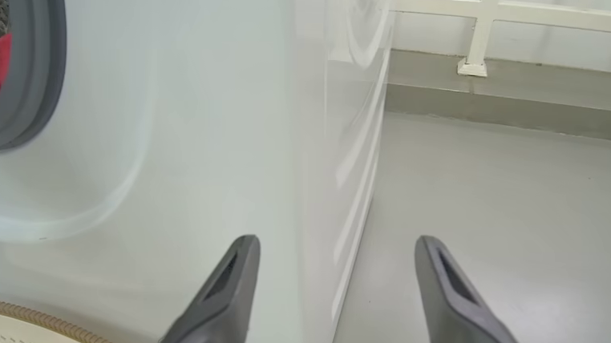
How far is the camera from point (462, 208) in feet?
2.197

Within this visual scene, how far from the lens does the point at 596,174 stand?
73.4 cm

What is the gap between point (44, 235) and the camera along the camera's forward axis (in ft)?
1.055

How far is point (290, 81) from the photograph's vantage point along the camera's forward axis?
170 mm

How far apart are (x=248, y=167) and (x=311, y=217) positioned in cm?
5.4

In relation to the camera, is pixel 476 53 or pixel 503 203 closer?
pixel 503 203

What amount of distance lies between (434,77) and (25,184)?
83.6 cm

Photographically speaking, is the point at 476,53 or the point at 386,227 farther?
the point at 476,53

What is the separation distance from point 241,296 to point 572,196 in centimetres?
78.0

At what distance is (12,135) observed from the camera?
275mm

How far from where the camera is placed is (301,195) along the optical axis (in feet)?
0.690

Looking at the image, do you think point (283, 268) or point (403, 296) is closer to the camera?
point (283, 268)

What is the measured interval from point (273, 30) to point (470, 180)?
0.659 metres

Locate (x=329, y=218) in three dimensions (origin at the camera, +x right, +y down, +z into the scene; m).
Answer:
(0.017, 0.035, 0.292)

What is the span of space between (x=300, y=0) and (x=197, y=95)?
66 mm

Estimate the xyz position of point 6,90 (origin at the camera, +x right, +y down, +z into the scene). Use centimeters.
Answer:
(-18.7, -5.0, 24.9)

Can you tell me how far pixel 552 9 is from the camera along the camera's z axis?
821mm

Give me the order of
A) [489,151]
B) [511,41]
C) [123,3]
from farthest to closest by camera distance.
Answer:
[511,41]
[489,151]
[123,3]

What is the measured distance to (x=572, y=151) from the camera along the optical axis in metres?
0.789

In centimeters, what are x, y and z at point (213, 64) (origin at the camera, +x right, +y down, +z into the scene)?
(-4.1, -4.7, 17.6)

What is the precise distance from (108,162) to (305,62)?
0.162 metres

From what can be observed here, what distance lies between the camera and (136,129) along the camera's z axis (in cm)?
23.6

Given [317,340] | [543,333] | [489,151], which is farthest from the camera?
[489,151]
